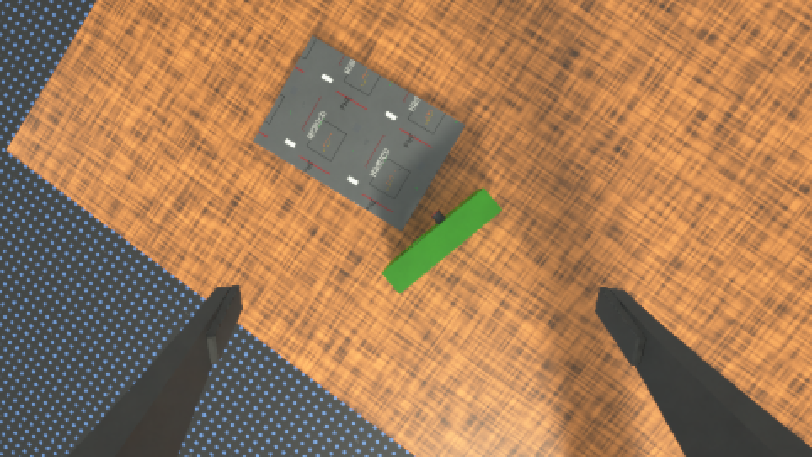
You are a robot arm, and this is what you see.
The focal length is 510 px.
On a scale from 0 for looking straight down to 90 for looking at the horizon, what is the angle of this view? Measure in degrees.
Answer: 5 degrees
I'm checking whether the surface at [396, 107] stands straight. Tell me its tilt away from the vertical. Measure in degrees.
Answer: 90 degrees
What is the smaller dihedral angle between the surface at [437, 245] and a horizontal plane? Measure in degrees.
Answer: 0 degrees
